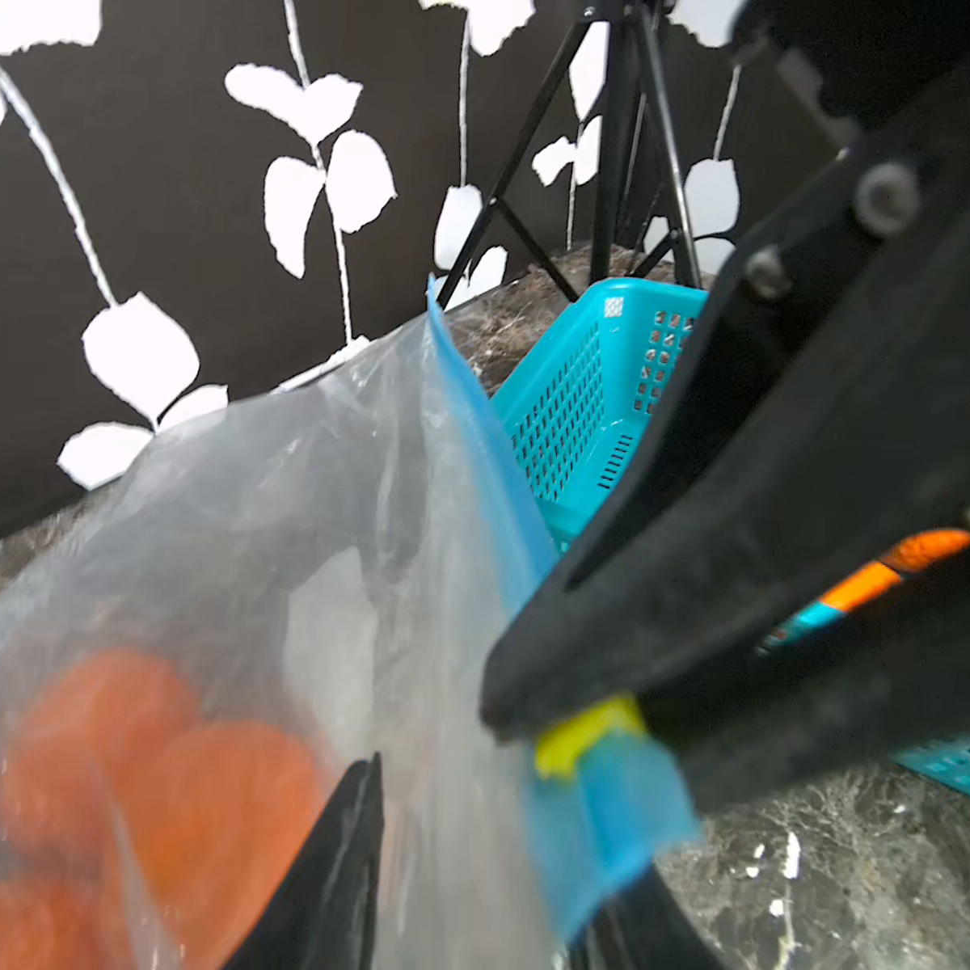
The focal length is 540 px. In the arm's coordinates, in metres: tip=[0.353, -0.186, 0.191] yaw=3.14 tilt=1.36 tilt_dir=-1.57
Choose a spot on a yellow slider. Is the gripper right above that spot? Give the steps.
Yellow slider: pixel (588, 738)
Where the gripper would land: below the image
Gap right in the image ≈ 0.014 m
Gap up in the image ≈ -0.017 m (measured parallel to the ground, though from here the point appears above the landing spot)
Image right, in the arm's axes = (cos(yaw), sin(yaw)) = (cos(3.14), sin(3.14)) = (-1.000, 0.002)
Image up, in the arm's axes = (-sin(yaw), cos(yaw)) = (-0.002, -1.000)
Move = gap right · image right + gap up · image up = 0.014 · (-1.000, 0.002) + (-0.017) · (-0.002, -1.000) = (-0.014, 0.017) m
Goal = tip + move = (0.353, -0.186) + (-0.014, 0.017) = (0.339, -0.169) m
Distance to move = √((-0.014)² + 0.017²) = 0.022 m
Lined up (within 0.02 m)? 0.022 ≥ 0.02, so no
